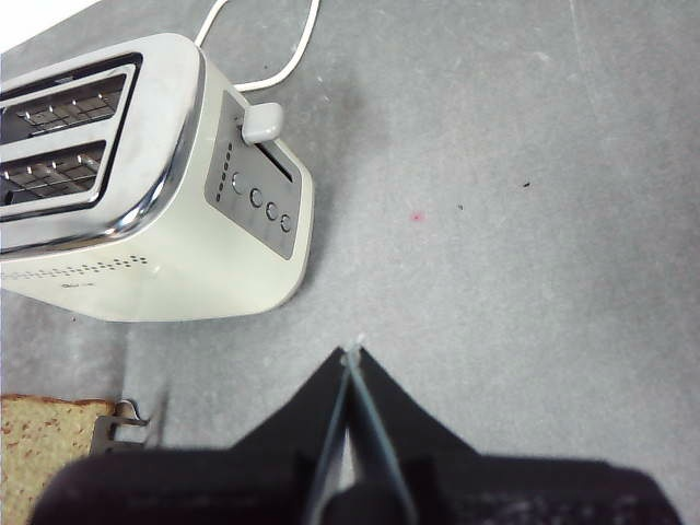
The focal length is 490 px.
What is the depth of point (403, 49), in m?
0.486
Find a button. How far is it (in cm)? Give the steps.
Pixel: (264, 121)
Opposite edges: (242, 126), (283, 119)
Apparent size = √((283 − 242)² + (126 − 119)²) = 42 px
Actual size ≈ 2.8 cm
Distance = focal length × actual size / apparent size = 490 × 2.8 / 42 = 32.7 cm
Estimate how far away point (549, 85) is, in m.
0.411
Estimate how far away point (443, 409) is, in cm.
34.8
